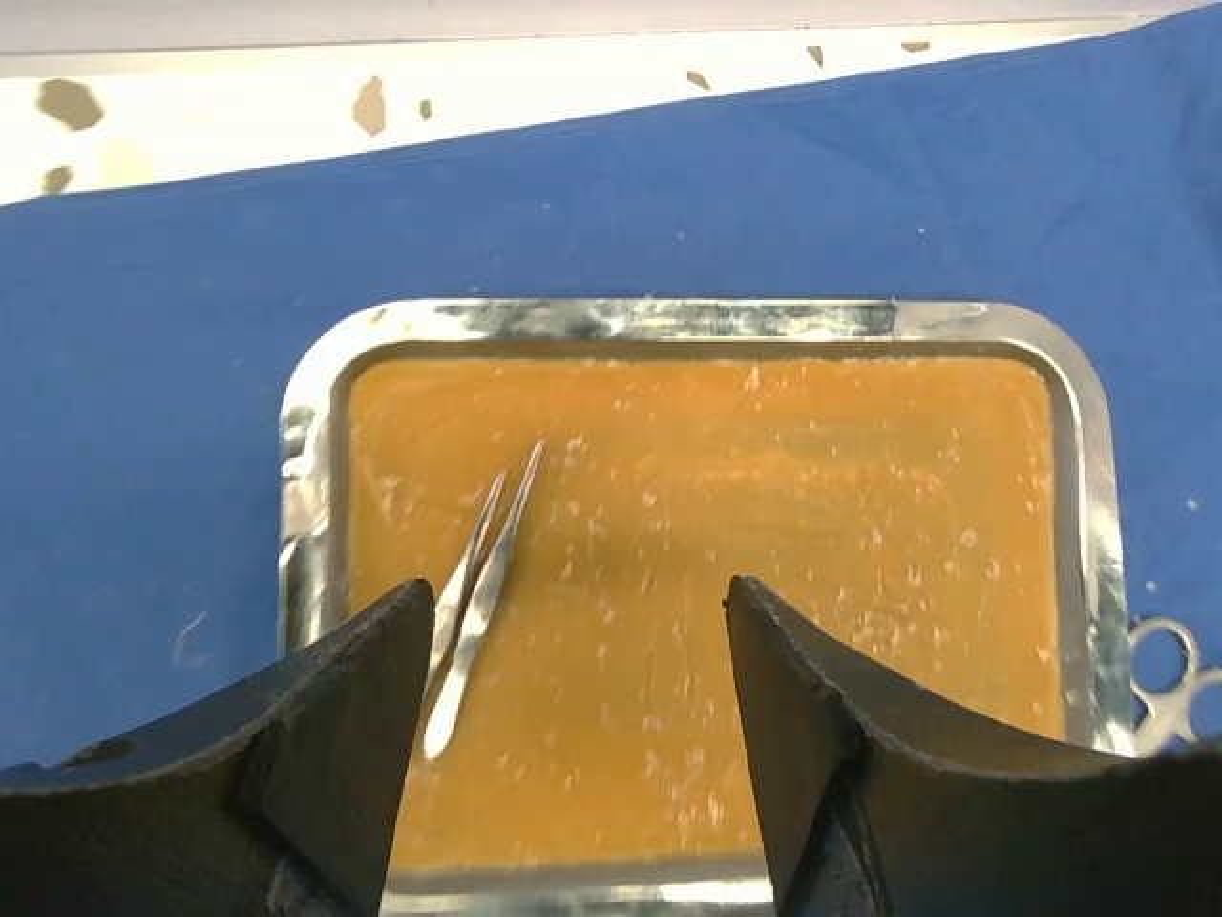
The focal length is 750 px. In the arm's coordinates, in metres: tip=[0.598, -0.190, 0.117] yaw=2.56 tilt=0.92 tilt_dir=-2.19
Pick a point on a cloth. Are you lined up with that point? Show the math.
Cloth: at (1045, 180)
Spot straight below the gripper: (579, 565)
Error right in the picture ≈ 0.157 m
Error up in the picture ≈ 0.131 m
Picture right, in the arm's axes = (cos(yaw), sin(yaw)) = (cos(2.56), sin(2.56)) = (-0.836, 0.549)
Picture up, in the arm's axes = (-sin(yaw), cos(yaw)) = (-0.549, -0.836)
Move = error right · picture right + error up · picture up = 0.157 · (-0.836, 0.549) + 0.131 · (-0.549, -0.836) = (-0.203, -0.023) m
Target = tip + move = (0.598, -0.190) + (-0.203, -0.023) = (0.395, -0.213) m
Distance to move = √((-0.203)² + (-0.023)²) = 0.204 m
Lined up (within 0.02 m)? 0.204 ≥ 0.02, so no
